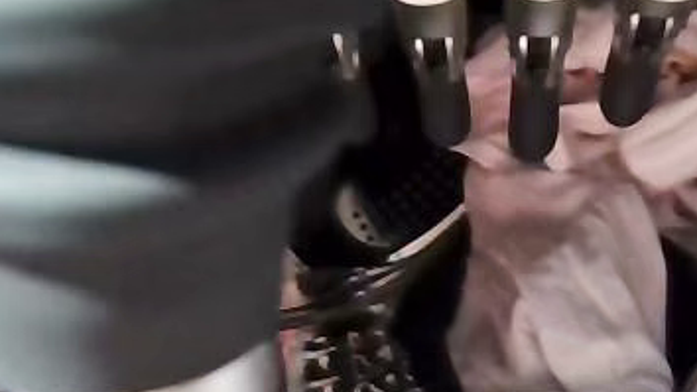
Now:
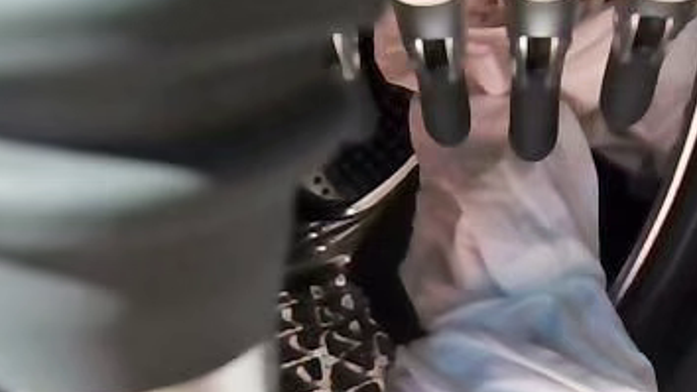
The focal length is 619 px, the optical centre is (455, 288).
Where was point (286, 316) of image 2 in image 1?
[322, 363]
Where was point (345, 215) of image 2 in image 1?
[388, 262]
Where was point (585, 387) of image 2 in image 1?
out of view
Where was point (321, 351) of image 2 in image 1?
out of view
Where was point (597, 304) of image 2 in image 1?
out of view
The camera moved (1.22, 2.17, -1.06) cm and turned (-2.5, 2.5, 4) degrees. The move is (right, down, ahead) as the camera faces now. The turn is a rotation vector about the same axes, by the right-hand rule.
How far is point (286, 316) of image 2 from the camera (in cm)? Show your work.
Same point in image 1: (322, 363)
Lens distortion: small
Without the rotation = (322, 363) rotated by (2.5, -2.5, -4) degrees = (299, 346)
Shift in y = 346 − 316 = 30 px
Pixels from centre = 346 − 288 = 58 px
Depth = (focal length × move down − pixels from centre × move ahead) / shift = (619 × 2.17 − 58 × (-1.06)) / 30 = (1343.23 − (-61.48)) / 30 = 1404.71 / 30 = 46.8 cm
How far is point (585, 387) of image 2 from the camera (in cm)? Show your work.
Same point in image 1: out of view, so can't triangulate
Estimated depth ≈ 19.8 cm
